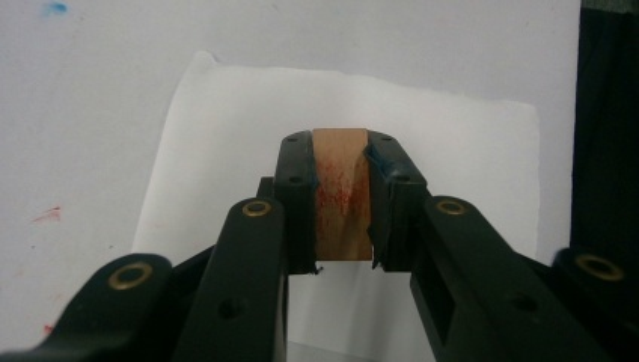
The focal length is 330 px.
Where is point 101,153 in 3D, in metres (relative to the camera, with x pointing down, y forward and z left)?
(-0.012, 0.135, 0.090)

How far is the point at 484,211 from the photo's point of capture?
0.12 meters

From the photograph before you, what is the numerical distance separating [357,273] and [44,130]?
5.67 inches

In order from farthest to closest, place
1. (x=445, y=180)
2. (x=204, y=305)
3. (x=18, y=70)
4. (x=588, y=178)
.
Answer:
(x=588, y=178)
(x=18, y=70)
(x=445, y=180)
(x=204, y=305)

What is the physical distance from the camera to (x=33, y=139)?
0.14 metres

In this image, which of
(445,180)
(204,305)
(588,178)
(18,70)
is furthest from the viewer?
(588,178)

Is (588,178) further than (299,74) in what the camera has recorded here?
Yes

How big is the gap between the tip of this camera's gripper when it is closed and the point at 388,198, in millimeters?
29

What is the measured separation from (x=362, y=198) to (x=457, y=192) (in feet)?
0.14

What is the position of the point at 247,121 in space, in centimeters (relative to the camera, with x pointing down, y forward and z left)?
(-2.4, 13.0, 2.9)

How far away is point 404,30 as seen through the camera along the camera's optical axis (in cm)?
13.4

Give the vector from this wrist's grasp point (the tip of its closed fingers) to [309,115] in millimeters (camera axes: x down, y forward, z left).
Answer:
(-21, 21, 9)

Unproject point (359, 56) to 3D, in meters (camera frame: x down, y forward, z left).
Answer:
(-0.051, 0.134, -0.016)

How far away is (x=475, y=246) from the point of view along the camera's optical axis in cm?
6.6

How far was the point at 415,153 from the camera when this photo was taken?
123 mm

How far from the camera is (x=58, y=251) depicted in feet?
0.42

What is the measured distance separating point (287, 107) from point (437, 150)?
2.38 inches

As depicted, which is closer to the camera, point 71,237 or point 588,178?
point 71,237

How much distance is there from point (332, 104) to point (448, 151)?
0.05 meters

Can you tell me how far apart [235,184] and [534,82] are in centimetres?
12.3

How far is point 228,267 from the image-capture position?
6.0 cm

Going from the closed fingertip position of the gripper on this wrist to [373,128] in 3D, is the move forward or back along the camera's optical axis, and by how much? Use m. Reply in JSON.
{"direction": "forward", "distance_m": 0.018}

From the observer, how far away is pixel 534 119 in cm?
12.5

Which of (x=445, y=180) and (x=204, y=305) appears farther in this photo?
(x=445, y=180)

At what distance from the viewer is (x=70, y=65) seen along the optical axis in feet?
0.47

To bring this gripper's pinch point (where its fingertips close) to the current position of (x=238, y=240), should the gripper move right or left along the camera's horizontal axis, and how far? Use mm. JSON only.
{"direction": "left", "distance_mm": 21}

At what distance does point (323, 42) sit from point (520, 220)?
103 mm
